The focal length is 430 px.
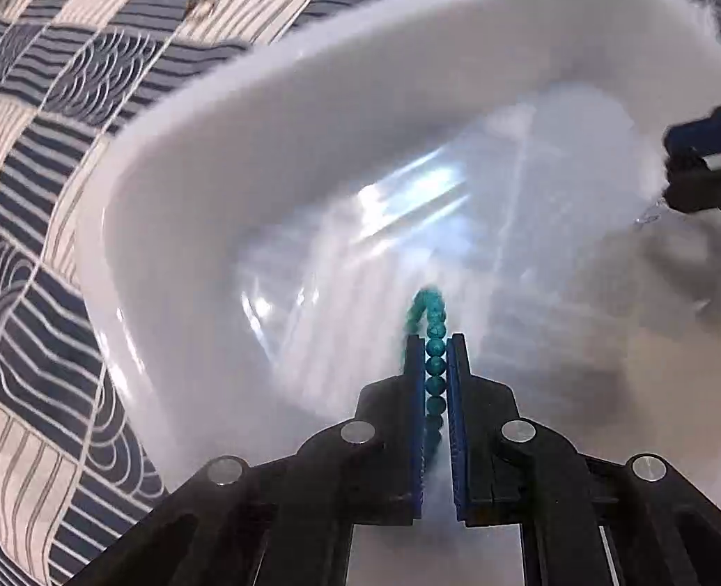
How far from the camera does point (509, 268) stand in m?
0.177

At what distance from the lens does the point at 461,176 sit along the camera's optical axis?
0.186 m

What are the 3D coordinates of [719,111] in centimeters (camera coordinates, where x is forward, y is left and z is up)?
(10.5, -13.0, 6.4)

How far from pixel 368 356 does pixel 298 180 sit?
0.075 metres

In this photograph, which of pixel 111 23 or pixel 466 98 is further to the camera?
pixel 111 23

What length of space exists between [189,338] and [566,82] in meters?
0.221

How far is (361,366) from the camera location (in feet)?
0.552

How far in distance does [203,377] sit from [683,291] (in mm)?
219

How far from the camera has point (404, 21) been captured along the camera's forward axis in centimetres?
12.4

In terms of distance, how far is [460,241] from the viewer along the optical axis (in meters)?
0.179

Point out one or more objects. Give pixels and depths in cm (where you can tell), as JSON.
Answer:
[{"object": "teal bead bracelet", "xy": [430, 315]}, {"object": "white plastic bin", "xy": [356, 58], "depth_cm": 12.8}]

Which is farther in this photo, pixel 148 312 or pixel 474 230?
pixel 474 230

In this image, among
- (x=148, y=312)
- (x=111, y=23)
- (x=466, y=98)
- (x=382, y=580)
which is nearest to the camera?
(x=148, y=312)

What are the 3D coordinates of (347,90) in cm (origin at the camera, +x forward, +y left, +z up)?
(13.8, 0.6, 7.0)

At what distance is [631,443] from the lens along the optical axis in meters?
0.160

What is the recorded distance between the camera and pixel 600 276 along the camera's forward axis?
6.88 inches

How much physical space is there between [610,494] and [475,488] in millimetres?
26

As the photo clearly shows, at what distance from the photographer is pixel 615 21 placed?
156 millimetres
